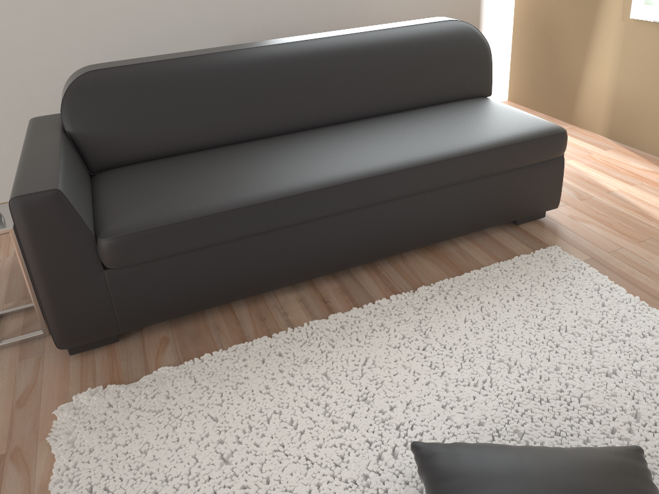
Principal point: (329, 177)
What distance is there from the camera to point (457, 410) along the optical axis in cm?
166

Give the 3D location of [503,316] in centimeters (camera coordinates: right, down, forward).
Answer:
(62, 50, 202)

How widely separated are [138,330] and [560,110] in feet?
10.1

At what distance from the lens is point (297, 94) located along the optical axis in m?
2.60

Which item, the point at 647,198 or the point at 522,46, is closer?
the point at 647,198

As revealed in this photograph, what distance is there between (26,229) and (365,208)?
1.19 m

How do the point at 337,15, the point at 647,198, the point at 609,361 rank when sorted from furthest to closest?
the point at 337,15 > the point at 647,198 > the point at 609,361

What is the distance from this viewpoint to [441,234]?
244 cm

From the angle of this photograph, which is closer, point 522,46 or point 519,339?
point 519,339

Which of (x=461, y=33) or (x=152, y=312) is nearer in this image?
(x=152, y=312)

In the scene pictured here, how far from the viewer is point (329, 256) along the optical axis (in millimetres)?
2251

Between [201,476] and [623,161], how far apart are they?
281cm

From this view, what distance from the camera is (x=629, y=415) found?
160 cm

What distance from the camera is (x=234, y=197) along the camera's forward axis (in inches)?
80.1

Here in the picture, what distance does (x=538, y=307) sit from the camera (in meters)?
2.05

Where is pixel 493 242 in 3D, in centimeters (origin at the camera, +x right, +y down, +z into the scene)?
(74, 29, 254)

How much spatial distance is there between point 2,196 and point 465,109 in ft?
8.56

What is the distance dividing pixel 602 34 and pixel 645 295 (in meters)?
1.91

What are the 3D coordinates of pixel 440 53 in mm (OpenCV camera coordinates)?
(562, -624, 2867)

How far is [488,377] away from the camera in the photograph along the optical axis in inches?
69.4

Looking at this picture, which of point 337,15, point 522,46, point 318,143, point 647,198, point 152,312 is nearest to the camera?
point 152,312

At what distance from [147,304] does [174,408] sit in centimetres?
42

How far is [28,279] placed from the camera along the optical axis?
2025mm
